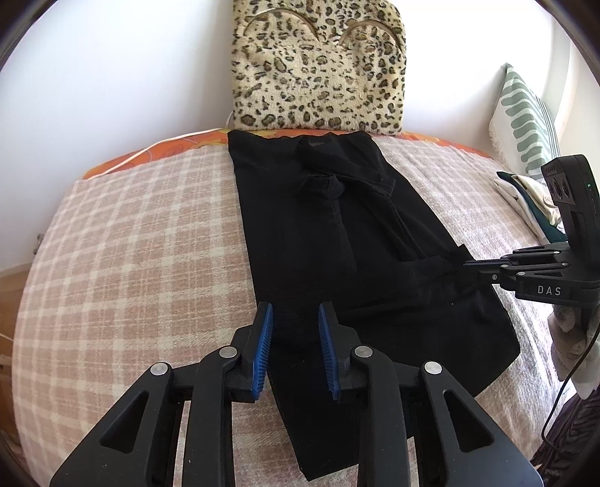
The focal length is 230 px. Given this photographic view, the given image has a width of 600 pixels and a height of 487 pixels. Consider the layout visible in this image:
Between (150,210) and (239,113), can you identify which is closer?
(150,210)

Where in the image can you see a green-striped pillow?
(525, 116)

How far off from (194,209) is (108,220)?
130 mm

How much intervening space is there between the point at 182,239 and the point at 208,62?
388 mm

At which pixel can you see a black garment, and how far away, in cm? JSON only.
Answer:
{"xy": [300, 244], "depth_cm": 20.0}

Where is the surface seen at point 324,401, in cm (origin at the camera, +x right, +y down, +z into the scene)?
(1.8, 9.6, 12.1)

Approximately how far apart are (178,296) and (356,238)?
16.8 cm

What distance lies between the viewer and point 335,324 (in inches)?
3.79

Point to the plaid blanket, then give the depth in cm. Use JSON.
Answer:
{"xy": [131, 244], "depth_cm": 20.0}

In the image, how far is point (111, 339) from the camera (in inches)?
5.36

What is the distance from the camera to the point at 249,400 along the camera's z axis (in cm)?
6.4

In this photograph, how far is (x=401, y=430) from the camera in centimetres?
4.0

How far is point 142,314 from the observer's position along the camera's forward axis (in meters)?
0.155

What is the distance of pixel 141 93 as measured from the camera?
1.037 ft

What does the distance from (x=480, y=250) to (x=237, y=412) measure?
1.031ft

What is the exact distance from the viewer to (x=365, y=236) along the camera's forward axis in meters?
0.215

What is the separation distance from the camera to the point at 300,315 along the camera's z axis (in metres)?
0.156

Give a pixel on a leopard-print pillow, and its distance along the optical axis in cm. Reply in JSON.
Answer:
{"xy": [319, 71], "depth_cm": 34.1}

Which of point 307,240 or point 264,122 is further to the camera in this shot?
point 264,122

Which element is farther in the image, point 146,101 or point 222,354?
point 146,101

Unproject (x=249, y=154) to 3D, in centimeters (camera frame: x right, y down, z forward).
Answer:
(-6.4, -12.9, 29.1)
